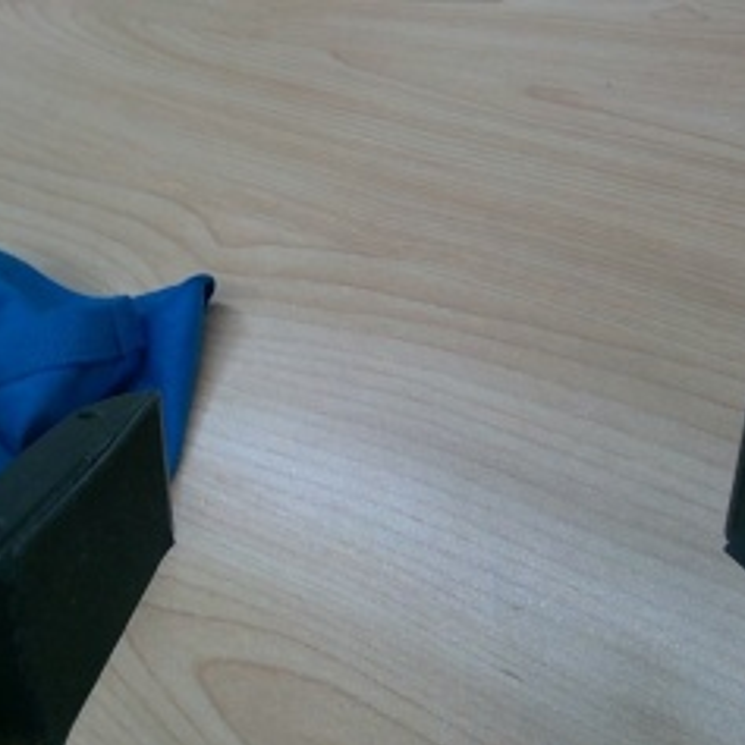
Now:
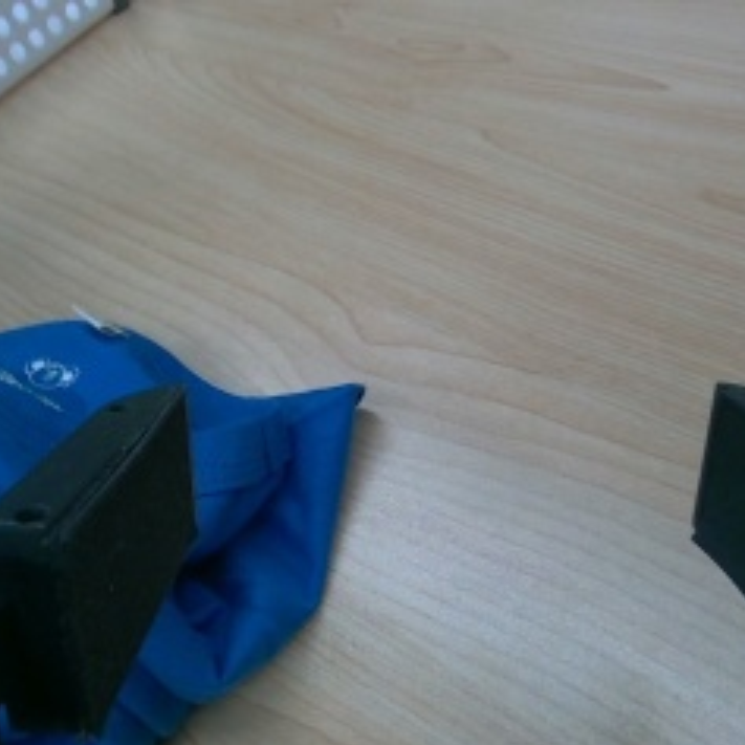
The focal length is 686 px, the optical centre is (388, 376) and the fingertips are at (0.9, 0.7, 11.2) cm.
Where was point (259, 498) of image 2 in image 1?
[112, 378]
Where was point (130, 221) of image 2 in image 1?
out of view
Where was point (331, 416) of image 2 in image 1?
[179, 304]
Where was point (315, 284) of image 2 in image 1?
[176, 200]
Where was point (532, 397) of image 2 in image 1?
[370, 276]
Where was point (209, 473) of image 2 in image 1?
[52, 349]
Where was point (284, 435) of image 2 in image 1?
[136, 324]
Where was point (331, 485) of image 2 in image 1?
[183, 366]
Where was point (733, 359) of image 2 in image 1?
[548, 227]
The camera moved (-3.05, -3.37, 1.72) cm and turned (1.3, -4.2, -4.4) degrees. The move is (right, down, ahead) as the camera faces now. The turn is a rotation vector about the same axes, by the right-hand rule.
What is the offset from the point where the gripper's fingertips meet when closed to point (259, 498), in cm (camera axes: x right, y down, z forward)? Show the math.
Same point in image 1: (112, 378)
Lens distortion: small
Corrected for the turn = (112, 378) rotated by (-1.3, 4.2, 4.4) degrees = (169, 375)
Shift in y = 375 - 498 = -123 px
Pixels from centre = 375 - 376 = -1 px
Depth = (focal length · move down - pixels from centre · move ahead) / shift = (686 · (-3.37) - (-1) · 1.72) / (-123) = (-2311.82 - (-1.72)) / (-123) = -2310.1 / (-123) = 18.8 cm
Right of the camera = (x - centre x) · depth / focal length = (259 - 388) · 18.8 / 686 = -3.5 cm
Down from the camera = (y - centre y) · depth / focal length = (498 - 376) · 18.8 / 686 = 3.3 cm
Offset = (right, down, depth) - fingertips = (-3.5, 3.3, 18.8) - (0.9, 0.7, 11.2) = (-4.4, 2.6, 7.6) cm
Is that point where the fingertips would close? no
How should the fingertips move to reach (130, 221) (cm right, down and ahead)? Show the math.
Same point in image 1: out of view, so can't triangulate
Estimated depth ≈ 29.8 cm
Right of the camera = (x - centre x) · depth / focal length = (130 - 388) · 29.8 / 686 = -11.2 cm
Down from the camera = (y - centre y) · depth / focal length = (221 - 376) · 29.8 / 686 = -6.7 cm
Offset = (right, down, depth) - fingertips = (-11.2, -6.7, 29.8) - (0.9, 0.7, 11.2) = (-12.1, -7.4, 18.6) cm
Is that point where the fingertips would close? no
